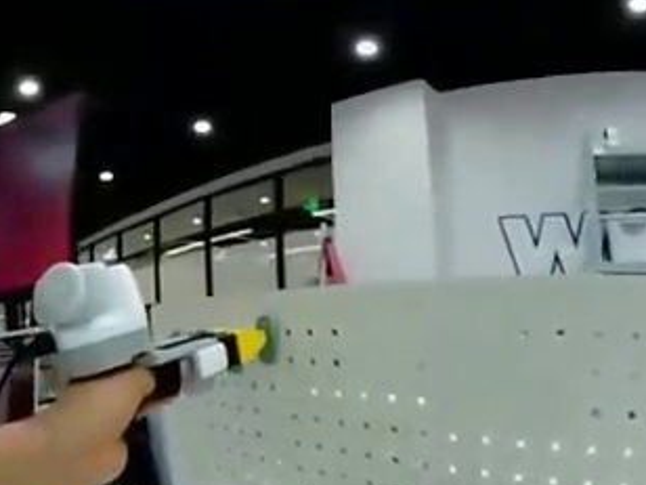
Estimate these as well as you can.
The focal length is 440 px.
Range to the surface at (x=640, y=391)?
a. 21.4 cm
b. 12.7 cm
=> a
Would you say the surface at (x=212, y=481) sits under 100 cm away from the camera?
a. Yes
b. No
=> a
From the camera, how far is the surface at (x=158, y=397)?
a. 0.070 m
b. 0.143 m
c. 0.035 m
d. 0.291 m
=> d
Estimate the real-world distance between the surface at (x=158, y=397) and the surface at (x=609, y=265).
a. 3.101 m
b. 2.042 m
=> b
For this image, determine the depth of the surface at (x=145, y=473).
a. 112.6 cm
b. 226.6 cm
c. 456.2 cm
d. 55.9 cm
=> b
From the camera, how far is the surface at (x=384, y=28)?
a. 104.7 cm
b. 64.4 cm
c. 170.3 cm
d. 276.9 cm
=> d
